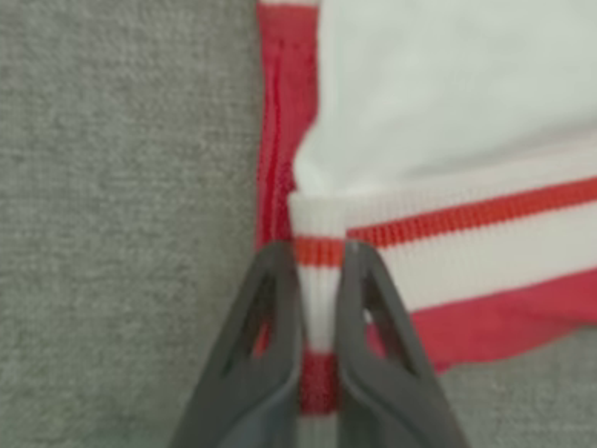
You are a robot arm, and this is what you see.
Q1. Tell me the distance between the camera and the spot at pixel (502, 146).
(A) 0.083 meters
(B) 0.116 meters
(C) 0.059 meters
A1. (B)

Q2. What is the depth value of the spot at pixel (505, 114)?
(A) 0.115 meters
(B) 0.245 meters
(C) 0.522 meters
(D) 0.054 meters
A2. (A)

Q3. Please tell me the depth of the spot at pixel (594, 329) as seen from the camera.
(A) 0.232 meters
(B) 0.446 meters
(C) 0.121 meters
A3. (C)

Q4. What depth would a depth sensor at the camera report for the spot at pixel (510, 144)?
(A) 0.117 meters
(B) 0.169 meters
A4. (A)

Q5. Estimate the camera's range to the spot at pixel (36, 183).
(A) 0.102 meters
(B) 0.209 meters
(C) 0.050 meters
A5. (A)

